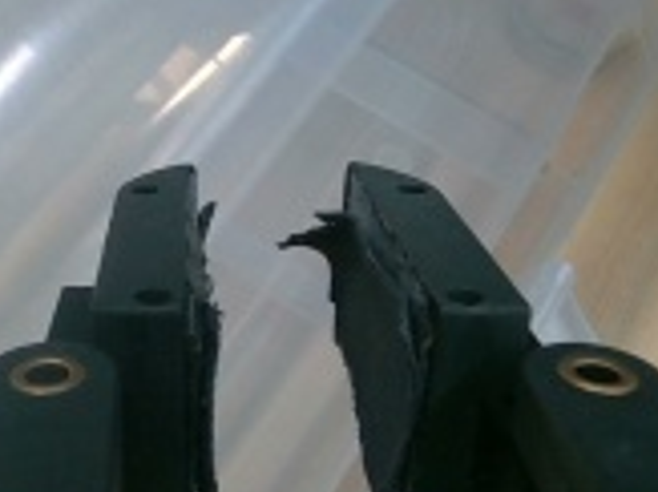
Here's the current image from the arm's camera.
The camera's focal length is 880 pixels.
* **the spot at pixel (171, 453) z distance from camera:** 83 mm.
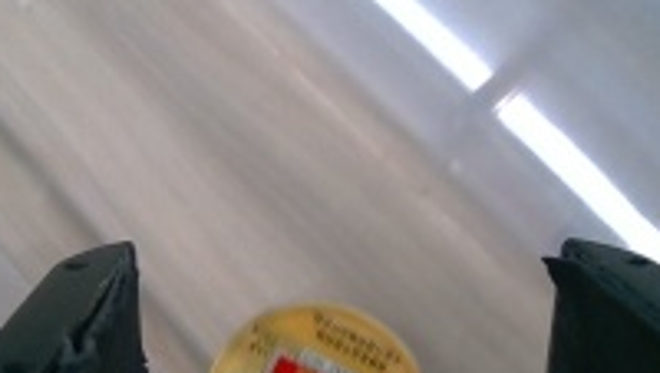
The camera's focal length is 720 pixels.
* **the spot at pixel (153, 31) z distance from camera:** 273 mm.
